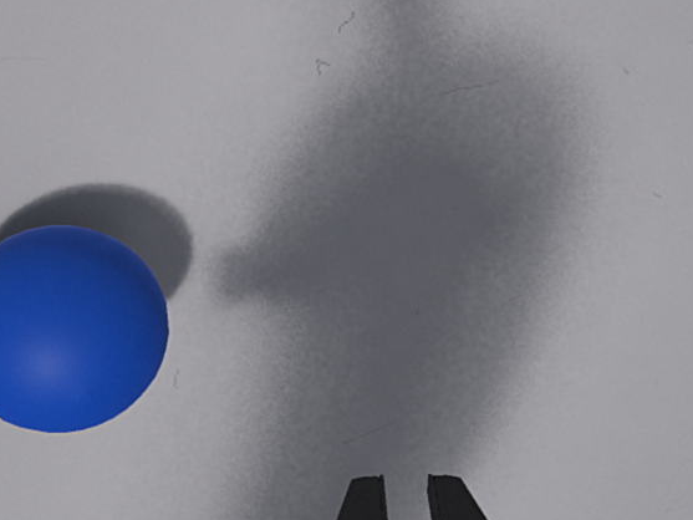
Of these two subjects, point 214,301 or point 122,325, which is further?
point 214,301

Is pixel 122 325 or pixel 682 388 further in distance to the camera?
pixel 682 388

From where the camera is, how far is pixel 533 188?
22.4cm

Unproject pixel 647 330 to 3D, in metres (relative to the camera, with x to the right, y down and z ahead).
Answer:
(0.120, 0.028, 0.305)

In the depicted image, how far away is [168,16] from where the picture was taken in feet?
0.48

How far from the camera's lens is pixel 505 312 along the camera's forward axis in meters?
0.25

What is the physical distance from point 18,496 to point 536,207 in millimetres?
166

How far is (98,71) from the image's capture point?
5.82 inches

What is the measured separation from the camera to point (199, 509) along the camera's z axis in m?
0.24

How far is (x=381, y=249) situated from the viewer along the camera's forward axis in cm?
21.0

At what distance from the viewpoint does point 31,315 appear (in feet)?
0.44

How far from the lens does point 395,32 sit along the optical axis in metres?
0.17

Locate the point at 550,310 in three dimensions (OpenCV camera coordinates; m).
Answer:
(0.071, 0.017, 0.265)

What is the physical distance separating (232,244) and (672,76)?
0.450 ft

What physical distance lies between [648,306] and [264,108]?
191 millimetres

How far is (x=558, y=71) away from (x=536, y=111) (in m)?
0.01
